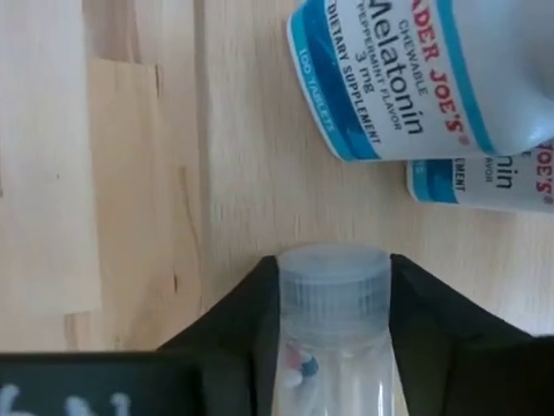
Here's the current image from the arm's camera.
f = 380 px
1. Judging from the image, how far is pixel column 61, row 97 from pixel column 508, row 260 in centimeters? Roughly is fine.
25cm
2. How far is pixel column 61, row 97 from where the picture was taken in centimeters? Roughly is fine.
21cm
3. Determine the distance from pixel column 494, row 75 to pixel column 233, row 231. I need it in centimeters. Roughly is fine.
7cm
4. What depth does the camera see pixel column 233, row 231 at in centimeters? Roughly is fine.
11cm
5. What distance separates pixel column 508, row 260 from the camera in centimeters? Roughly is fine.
17cm
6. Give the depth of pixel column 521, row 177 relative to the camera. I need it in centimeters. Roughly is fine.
10cm
